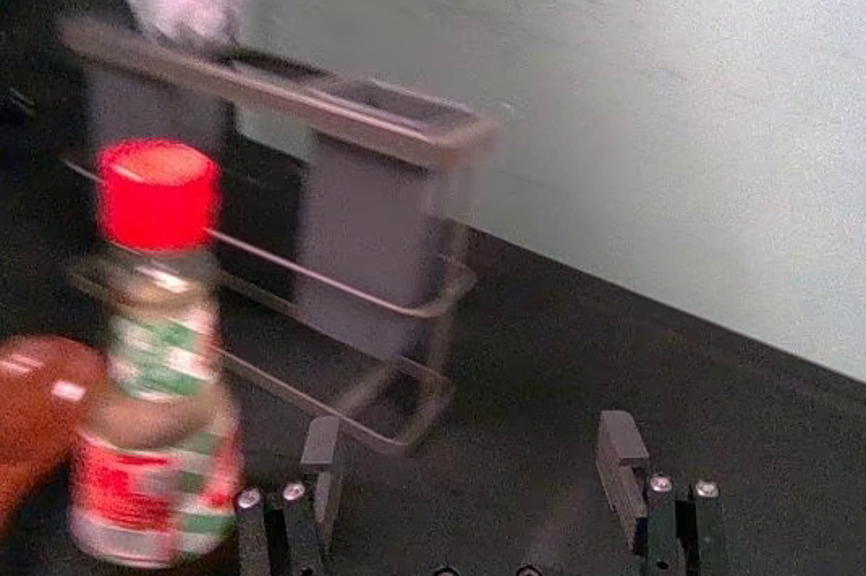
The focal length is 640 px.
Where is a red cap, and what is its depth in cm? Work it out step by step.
Pixel: (159, 190)
Opposite edges: (99, 194), (217, 194)
Span in the image = 217 - 99 = 118 px
Physical span ~ 3.4 cm
Distance from the camera = focal length * physical span / span in the image = 640 * 3.4 / 118 = 18.4 cm
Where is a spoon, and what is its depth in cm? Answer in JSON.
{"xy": [12, 405], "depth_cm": 27.1}
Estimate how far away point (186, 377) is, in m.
0.199
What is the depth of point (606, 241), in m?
0.829
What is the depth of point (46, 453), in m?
0.265
